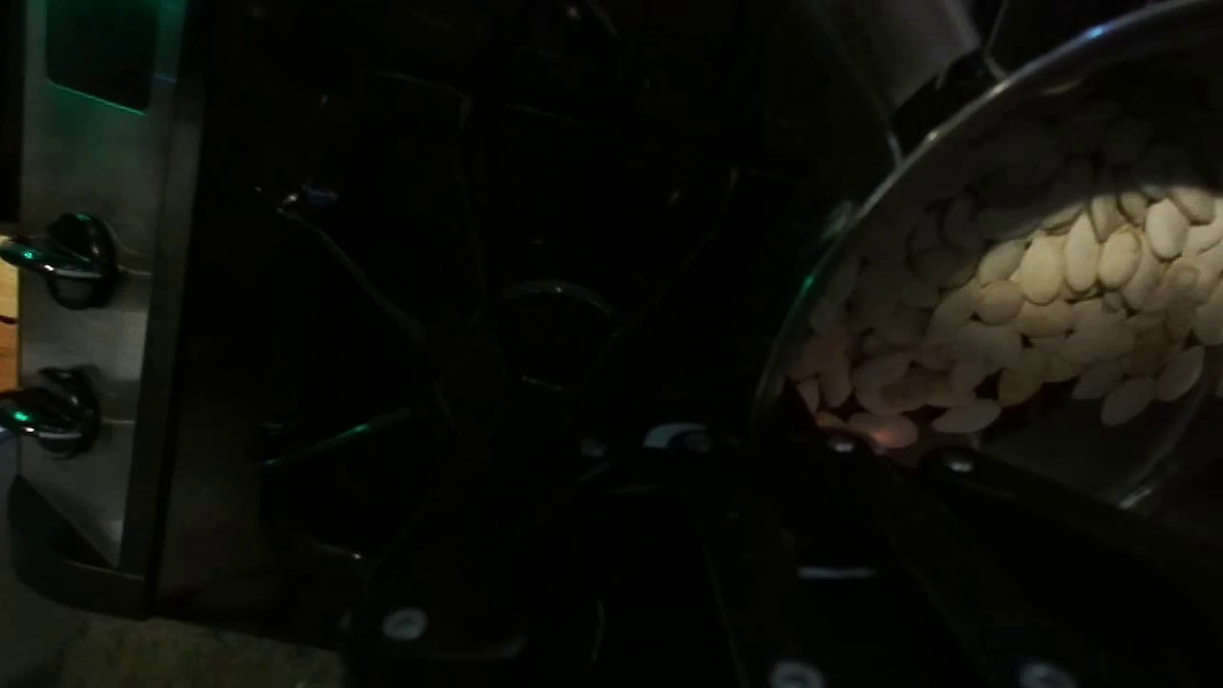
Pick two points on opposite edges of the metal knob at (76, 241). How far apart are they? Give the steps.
Real size ≈ 3.4 cm
Edge pixels: (46, 281), (95, 218)
Size in the image = sqrt((95 - 46)^2 + (281 - 218)^2) = 80 px
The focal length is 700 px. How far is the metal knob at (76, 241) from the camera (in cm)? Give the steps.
Depth = focal length * real size / size in the image = 700 * 3.4 / 80 = 29.8 cm
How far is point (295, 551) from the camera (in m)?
0.327
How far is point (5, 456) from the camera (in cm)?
34.5
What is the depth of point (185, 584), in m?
0.346
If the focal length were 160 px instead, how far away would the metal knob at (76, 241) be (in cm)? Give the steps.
Depth = focal length * real size / size in the image = 160 * 3.4 / 80 = 6.8 cm
